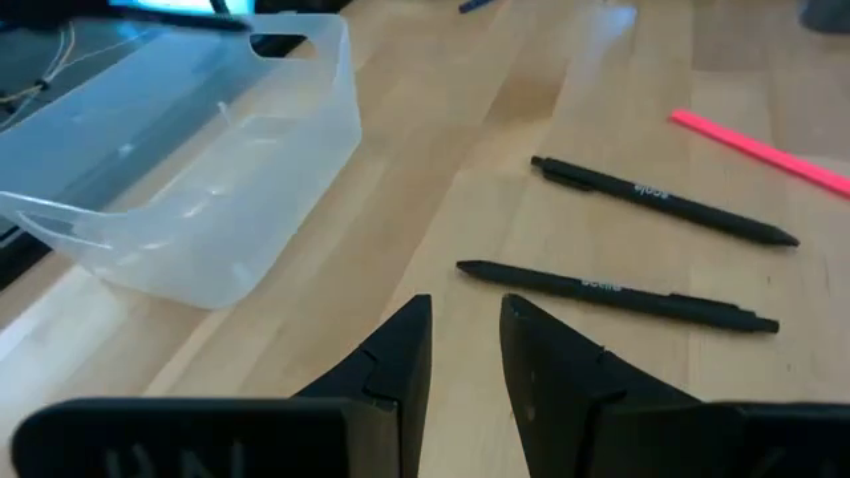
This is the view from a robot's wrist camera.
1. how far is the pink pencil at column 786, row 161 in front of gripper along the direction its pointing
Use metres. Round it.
0.16
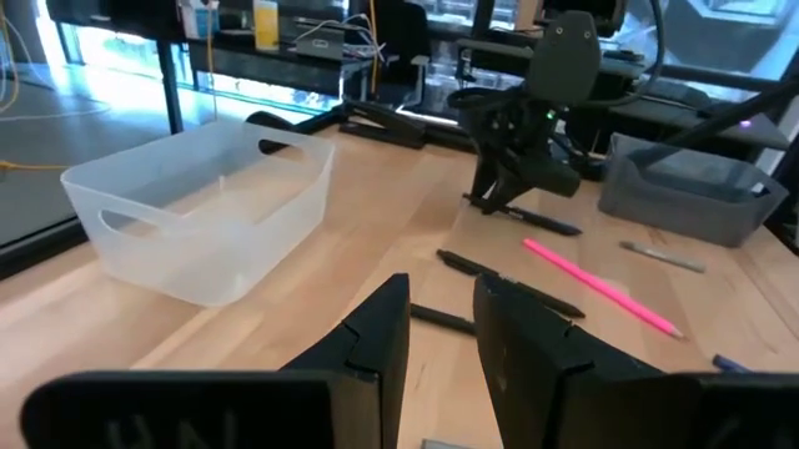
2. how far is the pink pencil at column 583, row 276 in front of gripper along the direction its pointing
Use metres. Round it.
0.27
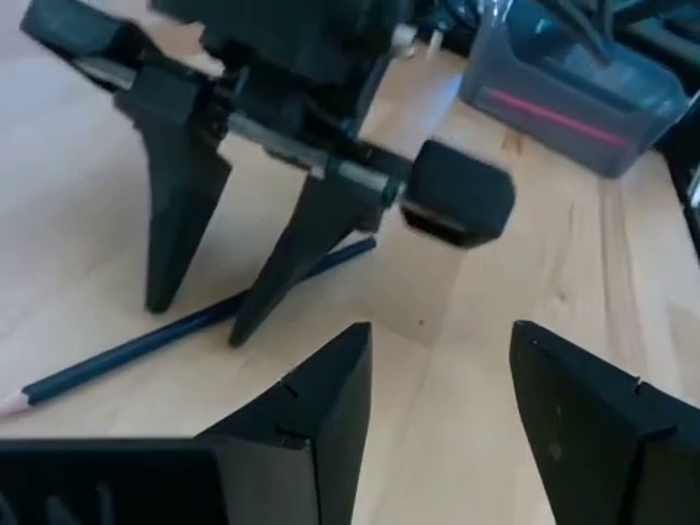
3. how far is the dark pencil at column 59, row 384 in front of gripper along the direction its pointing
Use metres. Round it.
0.03
